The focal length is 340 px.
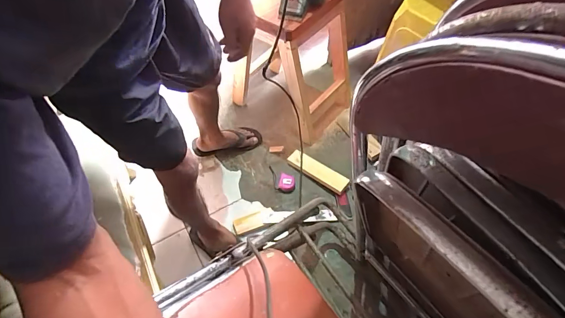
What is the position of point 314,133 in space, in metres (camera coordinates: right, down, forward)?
(0.120, -0.103, 1.309)

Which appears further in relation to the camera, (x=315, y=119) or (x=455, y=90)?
(x=315, y=119)

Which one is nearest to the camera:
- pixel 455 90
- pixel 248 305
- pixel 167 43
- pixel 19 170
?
pixel 19 170

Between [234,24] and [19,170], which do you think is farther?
[234,24]

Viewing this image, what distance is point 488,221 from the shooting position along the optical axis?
0.397m

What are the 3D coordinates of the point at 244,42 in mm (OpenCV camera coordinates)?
(-72, -218, 614)

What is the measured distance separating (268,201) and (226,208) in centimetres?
15.3

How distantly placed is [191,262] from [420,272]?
0.729 metres

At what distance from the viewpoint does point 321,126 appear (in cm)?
134.7

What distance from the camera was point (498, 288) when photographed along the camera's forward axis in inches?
12.89

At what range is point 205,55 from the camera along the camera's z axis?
0.718m

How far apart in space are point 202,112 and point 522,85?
0.915 metres

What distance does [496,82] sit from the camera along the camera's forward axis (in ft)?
0.762

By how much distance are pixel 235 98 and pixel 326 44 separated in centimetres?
50.0

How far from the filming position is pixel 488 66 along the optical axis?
22.4 centimetres

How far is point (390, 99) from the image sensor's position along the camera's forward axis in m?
0.307

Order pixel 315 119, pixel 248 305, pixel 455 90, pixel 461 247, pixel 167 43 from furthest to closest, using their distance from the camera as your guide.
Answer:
1. pixel 315 119
2. pixel 167 43
3. pixel 248 305
4. pixel 461 247
5. pixel 455 90

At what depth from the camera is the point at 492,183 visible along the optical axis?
41.0 cm

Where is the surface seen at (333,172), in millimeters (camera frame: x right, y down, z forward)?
(174, 45, 1181)

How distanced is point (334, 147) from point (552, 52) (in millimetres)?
1105

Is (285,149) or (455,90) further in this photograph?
(285,149)

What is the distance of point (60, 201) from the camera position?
22.3 cm

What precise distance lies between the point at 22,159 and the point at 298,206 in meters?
1.033
